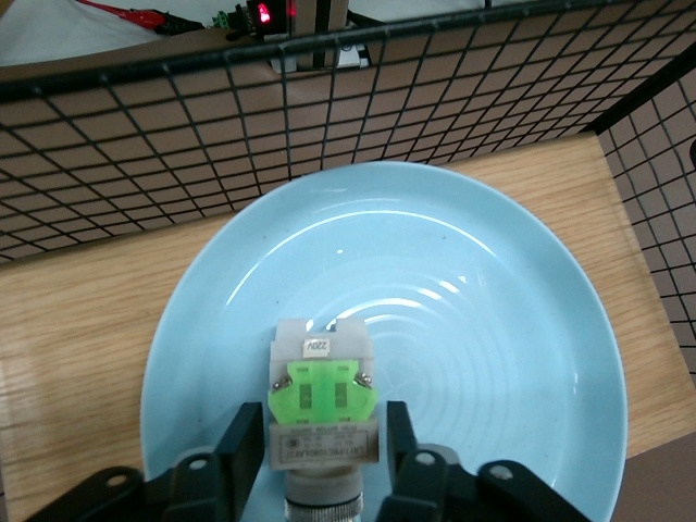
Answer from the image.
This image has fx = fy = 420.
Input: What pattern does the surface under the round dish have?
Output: It has a light brown wood grain pattern.
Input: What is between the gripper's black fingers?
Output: A grey and bright green electrical-looking part with a round, ridged metal end is between the fingers.
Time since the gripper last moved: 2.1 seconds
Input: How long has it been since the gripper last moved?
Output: It has been 2.1 seconds since the gripper last moved.
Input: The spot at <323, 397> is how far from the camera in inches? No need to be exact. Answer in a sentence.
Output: From the lens, the spot at <323, 397> is about 5 inches away.
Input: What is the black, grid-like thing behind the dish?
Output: It is a wire mesh, like the side of a basket or cage.
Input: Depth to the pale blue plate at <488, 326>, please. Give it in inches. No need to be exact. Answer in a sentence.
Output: Along the camera's viewing axis, the pale blue plate at <488, 326> is 7 inches out.
